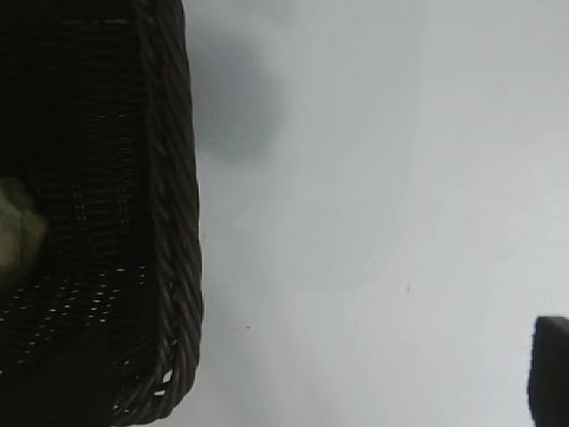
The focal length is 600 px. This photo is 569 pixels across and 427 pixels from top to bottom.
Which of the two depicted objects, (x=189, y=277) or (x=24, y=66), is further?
(x=24, y=66)

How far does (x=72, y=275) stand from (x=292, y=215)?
4.54 inches

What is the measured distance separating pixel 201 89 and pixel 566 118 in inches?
6.97

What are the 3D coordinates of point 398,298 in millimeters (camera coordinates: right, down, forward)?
(58, 44, 310)

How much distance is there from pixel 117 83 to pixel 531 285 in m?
0.229

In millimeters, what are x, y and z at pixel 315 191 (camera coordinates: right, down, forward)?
(15, -11, 303)

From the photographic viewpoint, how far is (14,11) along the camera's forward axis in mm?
284

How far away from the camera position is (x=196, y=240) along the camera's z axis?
0.218 meters

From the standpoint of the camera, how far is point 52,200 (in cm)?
31.0

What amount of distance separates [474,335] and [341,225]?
0.090 meters

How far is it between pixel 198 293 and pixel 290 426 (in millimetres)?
140

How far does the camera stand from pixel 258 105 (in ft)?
0.978

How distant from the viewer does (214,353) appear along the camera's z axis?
1.056 ft

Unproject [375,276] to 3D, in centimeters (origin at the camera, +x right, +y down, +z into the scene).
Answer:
(4.7, 3.2, 30.9)

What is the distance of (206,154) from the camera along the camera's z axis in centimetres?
30.4

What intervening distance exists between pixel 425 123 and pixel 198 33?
0.118m

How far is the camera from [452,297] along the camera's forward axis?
308mm

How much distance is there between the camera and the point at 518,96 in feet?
0.947

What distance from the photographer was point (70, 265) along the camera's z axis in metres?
0.315

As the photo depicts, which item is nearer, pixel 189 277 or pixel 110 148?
pixel 189 277

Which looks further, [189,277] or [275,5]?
[275,5]
